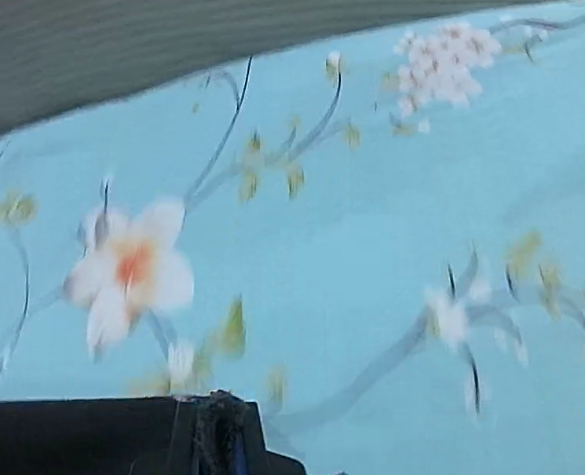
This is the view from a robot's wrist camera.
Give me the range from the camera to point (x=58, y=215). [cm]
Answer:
35.2
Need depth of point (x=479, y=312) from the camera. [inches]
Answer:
8.7
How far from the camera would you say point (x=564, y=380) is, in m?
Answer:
0.188
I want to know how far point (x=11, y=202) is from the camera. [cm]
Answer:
38.4
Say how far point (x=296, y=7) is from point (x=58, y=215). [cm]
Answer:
25.0
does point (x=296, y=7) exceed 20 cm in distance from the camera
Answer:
Yes
